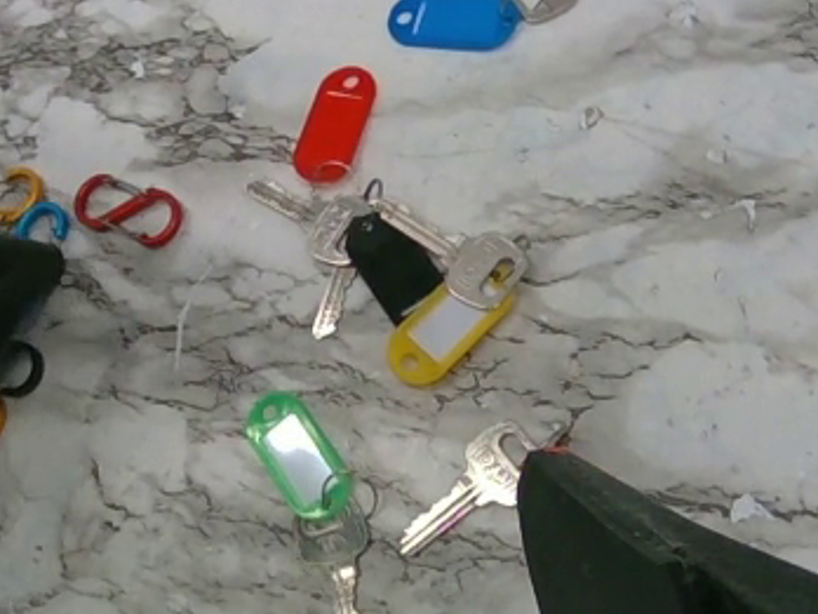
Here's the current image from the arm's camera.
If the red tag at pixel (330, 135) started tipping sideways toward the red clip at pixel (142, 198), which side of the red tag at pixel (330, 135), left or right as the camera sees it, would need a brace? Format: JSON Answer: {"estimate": "left"}
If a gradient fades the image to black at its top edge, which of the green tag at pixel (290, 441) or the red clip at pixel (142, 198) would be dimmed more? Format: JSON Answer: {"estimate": "the red clip"}
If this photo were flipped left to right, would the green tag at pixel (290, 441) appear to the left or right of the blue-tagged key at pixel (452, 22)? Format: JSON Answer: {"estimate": "right"}
